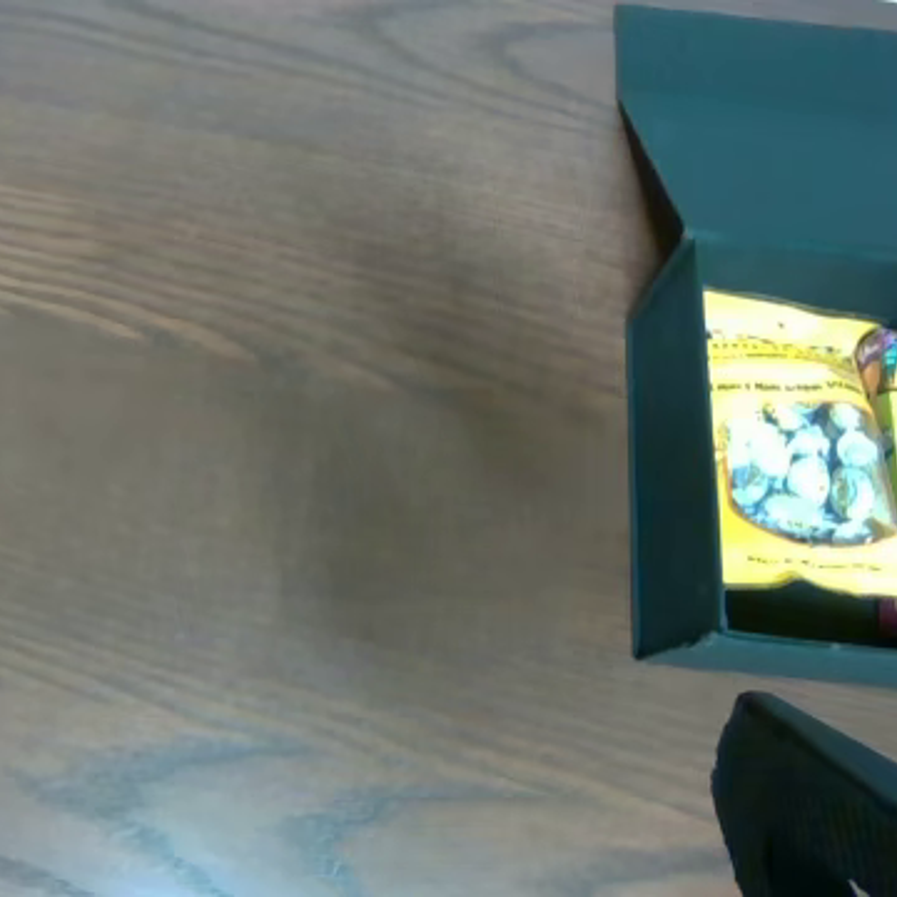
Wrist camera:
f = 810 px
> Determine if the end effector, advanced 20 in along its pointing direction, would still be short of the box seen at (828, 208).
no
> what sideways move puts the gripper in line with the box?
right: 10 in
